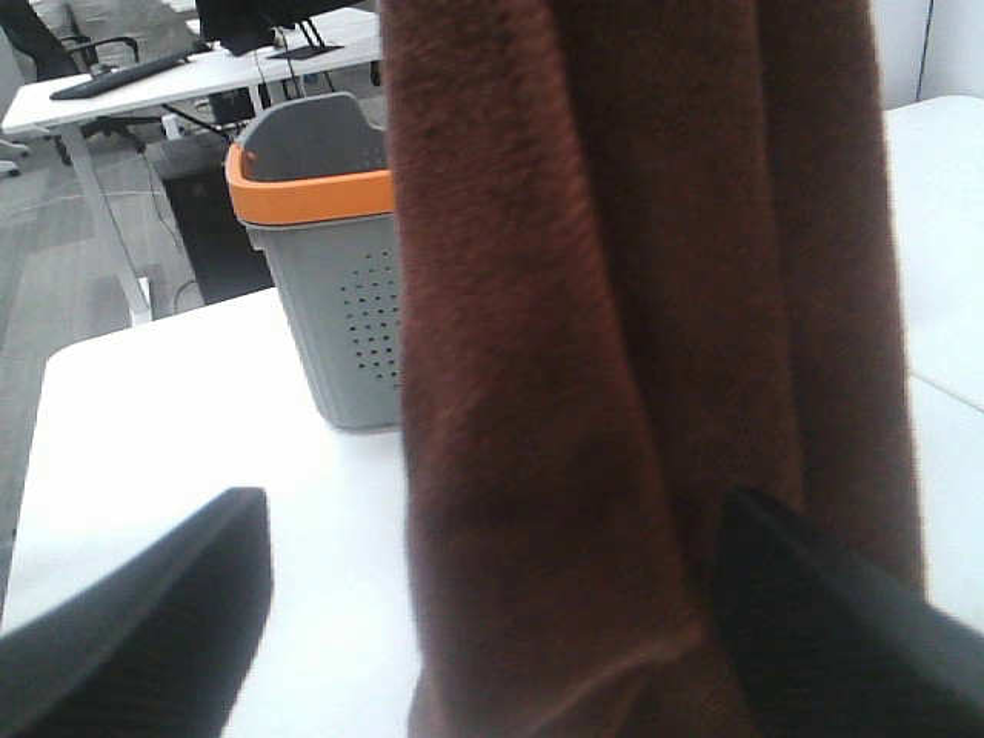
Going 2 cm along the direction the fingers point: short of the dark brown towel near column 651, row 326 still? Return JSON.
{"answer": false}
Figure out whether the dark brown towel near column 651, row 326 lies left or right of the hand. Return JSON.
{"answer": "right"}
